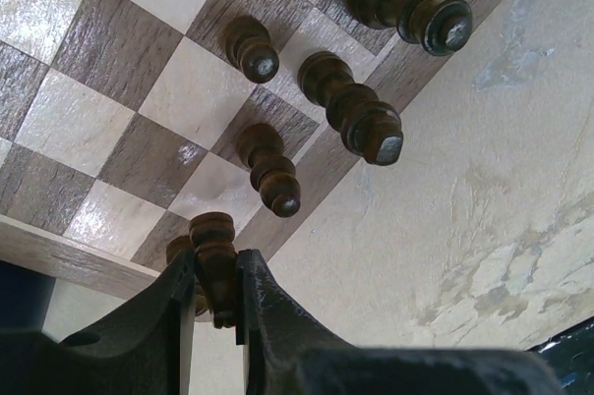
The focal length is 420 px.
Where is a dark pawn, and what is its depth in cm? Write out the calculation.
Position in the image: (269, 165)
Edge pixels: (251, 180), (291, 162)
Size in the image = sqrt((291 - 251)^2 + (180 - 162)^2) = 44 px
Real size ≈ 1.4 cm
Depth = focal length * real size / size in the image = 420 * 1.4 / 44 = 13.4 cm
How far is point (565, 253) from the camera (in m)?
0.270
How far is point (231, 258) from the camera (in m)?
0.137
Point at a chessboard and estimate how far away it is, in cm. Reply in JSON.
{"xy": [41, 104], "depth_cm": 13.7}
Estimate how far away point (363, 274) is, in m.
0.247
